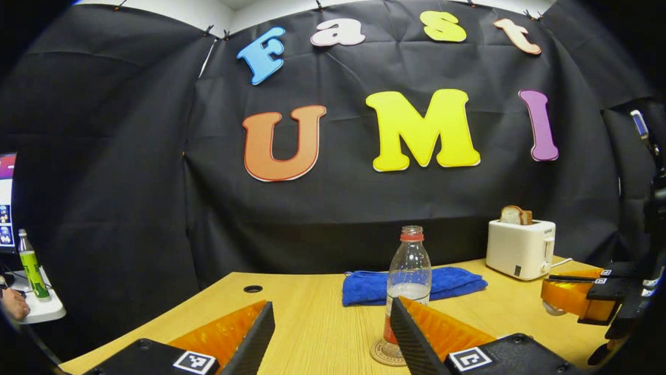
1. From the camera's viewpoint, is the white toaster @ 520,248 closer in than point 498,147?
Yes
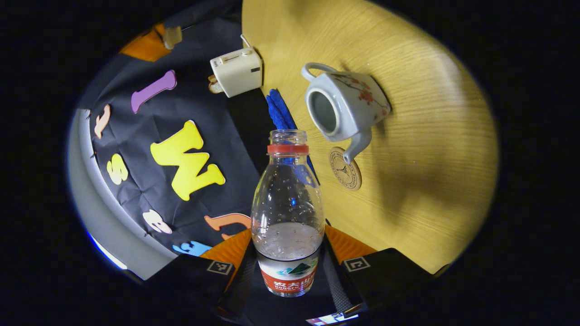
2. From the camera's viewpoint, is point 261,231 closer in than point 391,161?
Yes
